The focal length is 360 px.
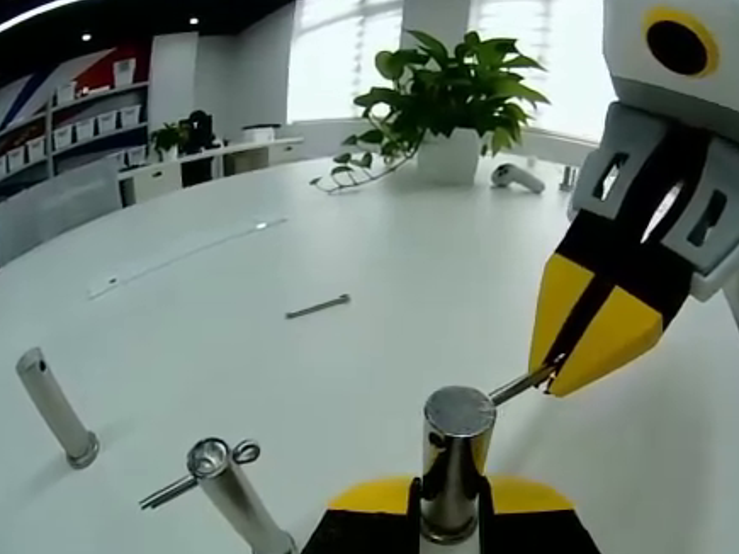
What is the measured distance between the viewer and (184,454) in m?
0.147

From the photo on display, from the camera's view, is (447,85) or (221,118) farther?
(221,118)

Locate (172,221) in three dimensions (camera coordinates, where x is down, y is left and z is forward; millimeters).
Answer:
(-105, 353, 567)

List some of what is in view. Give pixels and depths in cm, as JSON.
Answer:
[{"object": "fitted cotter pin", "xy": [199, 466], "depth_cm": 7.5}]

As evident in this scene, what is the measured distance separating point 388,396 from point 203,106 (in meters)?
5.477

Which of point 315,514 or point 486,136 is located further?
point 486,136

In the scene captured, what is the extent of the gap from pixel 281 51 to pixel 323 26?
2.554ft

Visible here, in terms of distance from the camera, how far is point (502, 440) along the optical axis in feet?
0.493

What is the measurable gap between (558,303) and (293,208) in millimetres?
510

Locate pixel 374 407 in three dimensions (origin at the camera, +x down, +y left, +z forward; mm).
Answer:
(67, -1, 178)

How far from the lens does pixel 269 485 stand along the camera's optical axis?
135 mm

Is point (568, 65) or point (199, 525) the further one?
point (568, 65)

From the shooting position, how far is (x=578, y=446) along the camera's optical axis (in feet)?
0.458

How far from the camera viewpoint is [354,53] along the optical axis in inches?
119.39

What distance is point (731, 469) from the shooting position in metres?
0.096

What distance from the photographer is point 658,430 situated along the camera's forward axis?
0.447 ft

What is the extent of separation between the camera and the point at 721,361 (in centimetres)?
17.9

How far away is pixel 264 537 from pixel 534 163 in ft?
4.746
